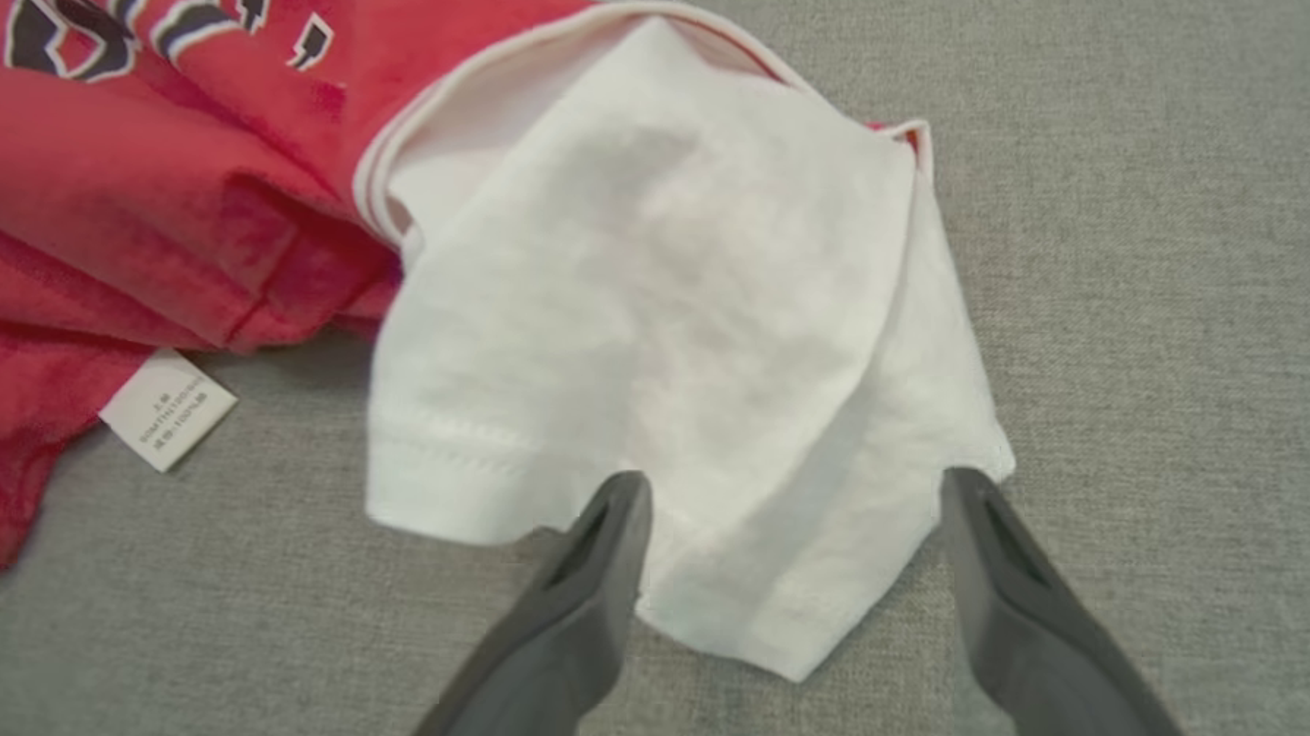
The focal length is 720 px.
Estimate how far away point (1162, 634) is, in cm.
13.7
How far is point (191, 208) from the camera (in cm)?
13.6
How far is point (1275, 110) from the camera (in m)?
0.20
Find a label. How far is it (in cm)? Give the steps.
Pixel: (171, 403)
Endpoints: (130, 446), (201, 371)
Size in pixels = √((201 − 130)² + (446 − 371)²) = 103 px
Physical size ≈ 2.7 cm
Depth = focal length × physical size / size in pixels = 720 × 2.7 / 103 = 18.9 cm
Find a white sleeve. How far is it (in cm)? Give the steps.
Pixel: (679, 315)
Endpoints: (384, 205), (1009, 455)
Size in pixels = √((1009 − 384)² + (455 − 205)²) = 673 px
Physical size ≈ 11.5 cm
Depth = focal length × physical size / size in pixels = 720 × 11.5 / 673 = 12.3 cm
